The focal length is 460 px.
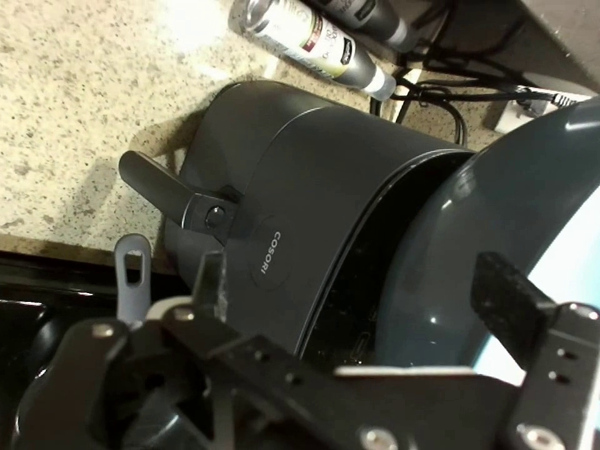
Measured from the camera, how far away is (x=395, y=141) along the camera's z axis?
33.3 centimetres

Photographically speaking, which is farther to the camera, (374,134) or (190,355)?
(374,134)

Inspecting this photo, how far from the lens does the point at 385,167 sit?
1.008 feet

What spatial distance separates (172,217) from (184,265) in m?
0.111

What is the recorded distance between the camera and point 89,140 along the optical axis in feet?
1.493

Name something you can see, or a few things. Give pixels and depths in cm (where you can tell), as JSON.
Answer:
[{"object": "bowl", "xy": [439, 269]}, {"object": "air fryer", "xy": [296, 199], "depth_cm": 34.7}]

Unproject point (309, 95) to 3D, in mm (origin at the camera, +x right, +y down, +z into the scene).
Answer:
(9, -129, 457)

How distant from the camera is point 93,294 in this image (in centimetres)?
46.6

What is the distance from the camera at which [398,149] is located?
320 mm

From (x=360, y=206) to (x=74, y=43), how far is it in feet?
1.043

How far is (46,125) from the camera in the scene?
42.9 centimetres

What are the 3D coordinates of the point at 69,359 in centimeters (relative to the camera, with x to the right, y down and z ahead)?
(-4.9, 2.9, 9.4)

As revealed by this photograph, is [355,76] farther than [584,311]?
Yes

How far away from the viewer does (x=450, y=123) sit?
1.906ft

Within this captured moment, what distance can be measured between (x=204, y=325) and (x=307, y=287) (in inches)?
8.28

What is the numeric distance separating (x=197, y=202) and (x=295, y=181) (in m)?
0.086

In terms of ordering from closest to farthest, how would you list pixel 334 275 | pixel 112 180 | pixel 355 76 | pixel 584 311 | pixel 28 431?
pixel 28 431 < pixel 584 311 < pixel 334 275 < pixel 112 180 < pixel 355 76

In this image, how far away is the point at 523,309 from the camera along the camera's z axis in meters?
0.136
